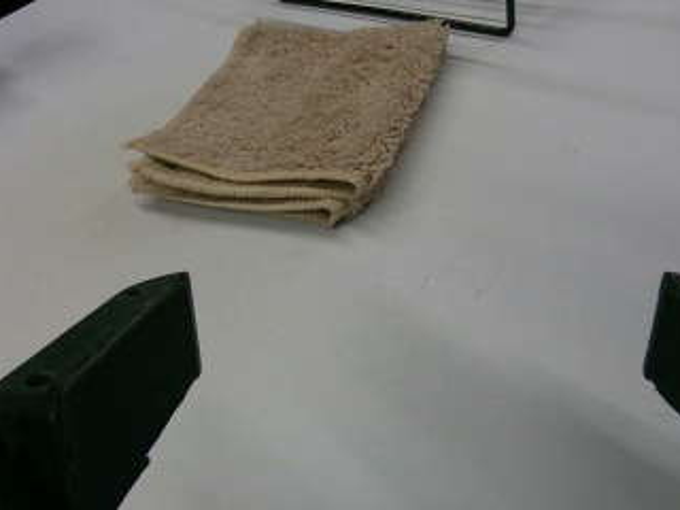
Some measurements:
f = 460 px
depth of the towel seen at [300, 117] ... 21.6 centimeters.
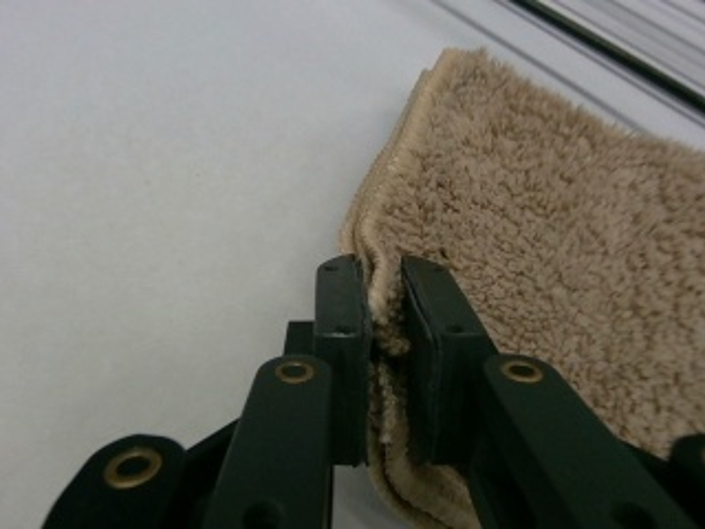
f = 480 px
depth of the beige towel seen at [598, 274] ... 12.0 centimeters.
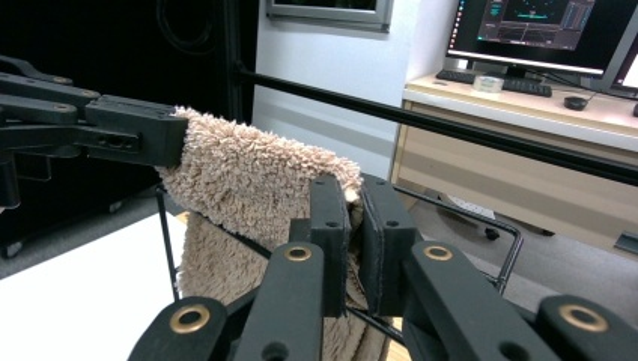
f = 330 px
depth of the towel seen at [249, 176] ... 15.2 centimeters.
